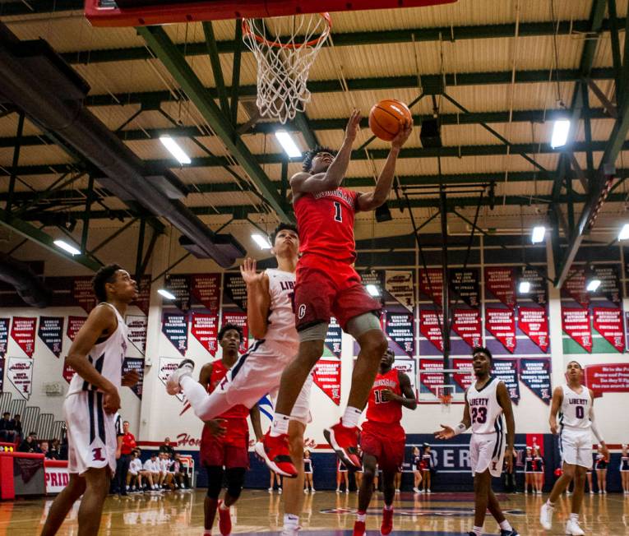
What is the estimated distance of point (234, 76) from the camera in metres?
12.9

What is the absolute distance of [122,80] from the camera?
17078 millimetres

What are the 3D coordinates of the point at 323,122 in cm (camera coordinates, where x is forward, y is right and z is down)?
(1848, 24, -390)

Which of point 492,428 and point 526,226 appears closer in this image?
point 492,428

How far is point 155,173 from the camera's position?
15398mm

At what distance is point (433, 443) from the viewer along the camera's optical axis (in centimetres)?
2327

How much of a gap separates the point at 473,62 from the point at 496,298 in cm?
1063

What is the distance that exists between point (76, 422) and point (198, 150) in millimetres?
16892

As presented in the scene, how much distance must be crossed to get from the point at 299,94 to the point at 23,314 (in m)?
21.4

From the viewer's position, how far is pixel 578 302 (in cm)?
2388

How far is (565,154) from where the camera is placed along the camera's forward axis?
726 inches

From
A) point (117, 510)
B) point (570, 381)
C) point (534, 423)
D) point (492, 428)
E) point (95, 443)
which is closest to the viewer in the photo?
point (95, 443)

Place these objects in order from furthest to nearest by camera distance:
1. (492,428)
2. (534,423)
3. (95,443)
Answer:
(534,423) → (492,428) → (95,443)

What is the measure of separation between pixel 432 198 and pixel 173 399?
11960 millimetres

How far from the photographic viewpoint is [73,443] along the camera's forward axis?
4.55m

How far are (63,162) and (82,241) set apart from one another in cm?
368

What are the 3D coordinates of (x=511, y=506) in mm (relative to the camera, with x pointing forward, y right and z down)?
(15078, 4330, 5241)

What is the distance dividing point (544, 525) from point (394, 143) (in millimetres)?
6941

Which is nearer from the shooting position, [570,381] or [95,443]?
[95,443]

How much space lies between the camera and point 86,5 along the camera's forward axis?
5.87 m

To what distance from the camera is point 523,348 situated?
23750 mm

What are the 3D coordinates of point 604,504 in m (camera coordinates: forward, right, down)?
(15.93, 6.73, 5.48)

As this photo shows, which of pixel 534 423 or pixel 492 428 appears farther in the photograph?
pixel 534 423
